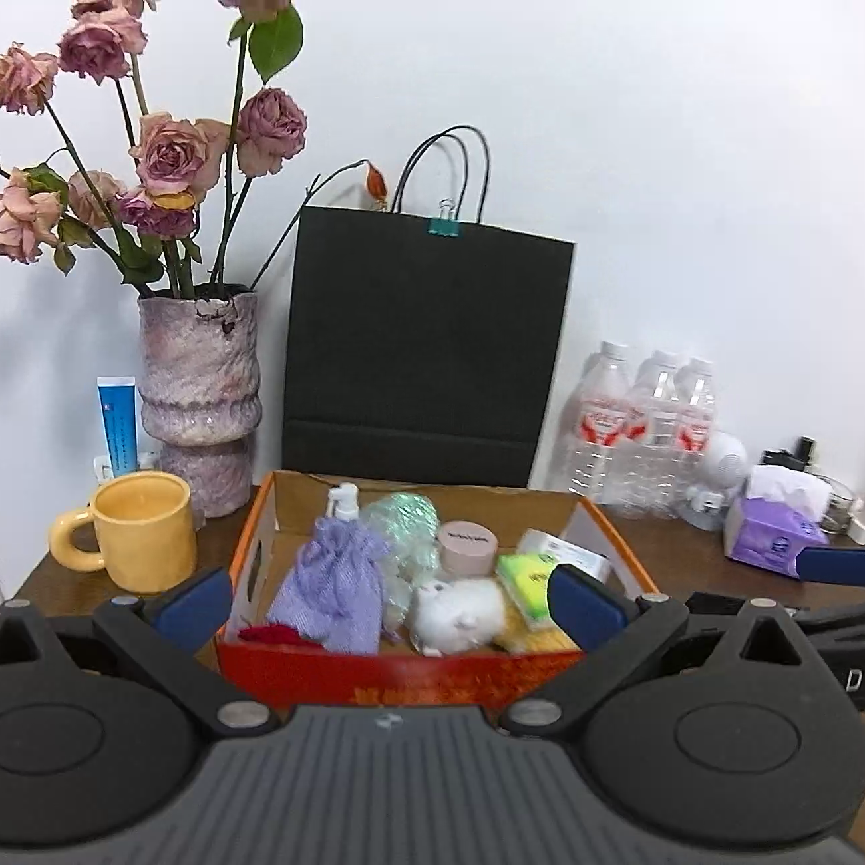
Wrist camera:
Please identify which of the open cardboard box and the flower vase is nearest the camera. open cardboard box
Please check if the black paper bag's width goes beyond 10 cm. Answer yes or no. yes
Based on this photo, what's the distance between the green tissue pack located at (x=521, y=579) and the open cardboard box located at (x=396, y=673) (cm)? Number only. 11.8
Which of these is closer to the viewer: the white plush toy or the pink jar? white plush toy
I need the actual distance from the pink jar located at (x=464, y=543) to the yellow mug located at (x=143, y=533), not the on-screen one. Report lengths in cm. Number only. 27.7
